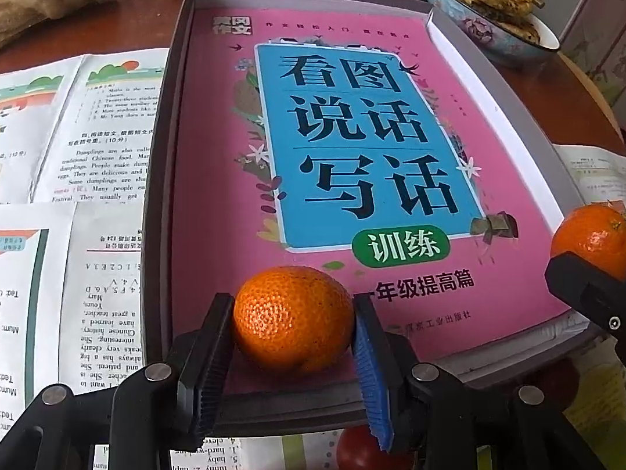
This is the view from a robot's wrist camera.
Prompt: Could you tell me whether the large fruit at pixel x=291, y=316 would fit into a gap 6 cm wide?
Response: yes

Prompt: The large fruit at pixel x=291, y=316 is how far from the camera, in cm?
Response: 10.0 cm

